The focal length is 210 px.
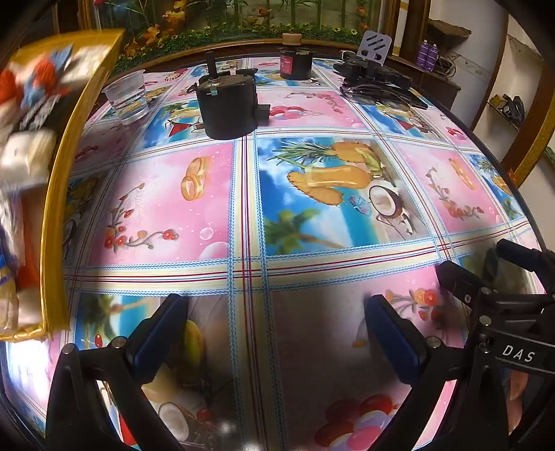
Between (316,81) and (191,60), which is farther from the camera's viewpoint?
(191,60)

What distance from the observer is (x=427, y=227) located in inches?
5.71

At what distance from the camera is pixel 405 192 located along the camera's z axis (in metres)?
0.165

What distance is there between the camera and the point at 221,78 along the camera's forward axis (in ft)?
0.565

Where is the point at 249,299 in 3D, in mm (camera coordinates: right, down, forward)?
(-15, 38, 118)

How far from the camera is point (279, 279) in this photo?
12.5 centimetres

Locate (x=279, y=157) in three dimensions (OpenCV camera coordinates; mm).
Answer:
(3, -69, 185)

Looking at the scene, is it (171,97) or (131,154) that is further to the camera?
(171,97)

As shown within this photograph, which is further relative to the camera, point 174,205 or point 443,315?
point 174,205

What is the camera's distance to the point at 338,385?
0.297ft

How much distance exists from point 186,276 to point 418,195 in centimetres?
20.3

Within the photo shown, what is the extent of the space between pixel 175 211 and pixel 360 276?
0.142 metres

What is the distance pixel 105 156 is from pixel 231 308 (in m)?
0.271

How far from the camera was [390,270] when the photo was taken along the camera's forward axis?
12.7cm

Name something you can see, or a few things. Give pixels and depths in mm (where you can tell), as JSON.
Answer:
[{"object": "gold-rimmed box", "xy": [57, 194]}, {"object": "phone stand", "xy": [375, 49]}, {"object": "clear plastic cup", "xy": [127, 99]}, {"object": "patterned tablecloth", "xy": [312, 194], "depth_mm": 161}, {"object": "cork lid", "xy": [292, 39]}]

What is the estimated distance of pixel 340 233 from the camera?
0.142 metres

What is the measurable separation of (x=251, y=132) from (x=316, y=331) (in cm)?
19.6

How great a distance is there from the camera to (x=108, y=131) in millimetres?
251
